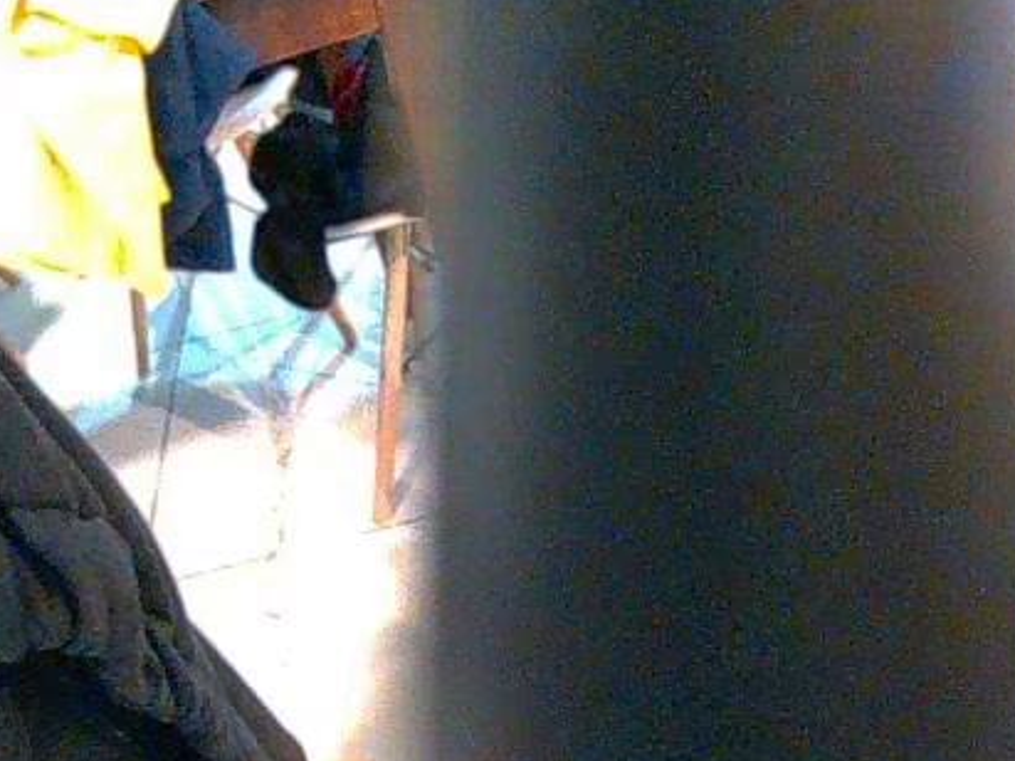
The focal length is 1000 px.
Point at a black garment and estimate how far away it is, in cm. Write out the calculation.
Pixel: (201, 63)
Edges: (179, 268), (205, 10)
Size in the image = sqrt((205 - 179)**2 + (268 - 10)**2) = 259 px
Real size ~ 19.1 cm
Distance = focal length * real size / size in the image = 1000 * 19.1 / 259 = 73.7 cm
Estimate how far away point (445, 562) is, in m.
0.114
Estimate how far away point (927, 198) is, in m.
0.112
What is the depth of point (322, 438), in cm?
131.2
